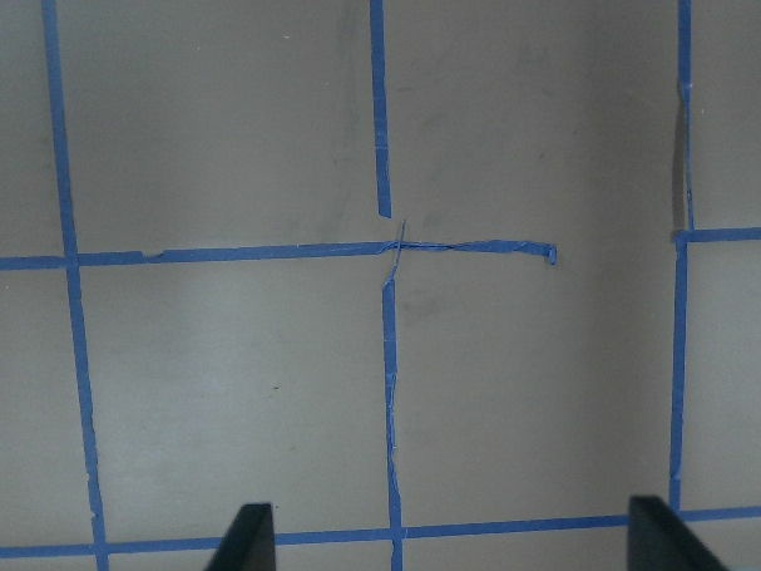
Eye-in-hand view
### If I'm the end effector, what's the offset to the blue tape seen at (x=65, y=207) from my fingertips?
27.2 cm to the left, 10.1 cm up and 29.1 cm forward

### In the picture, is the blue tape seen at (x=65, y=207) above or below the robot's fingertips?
above

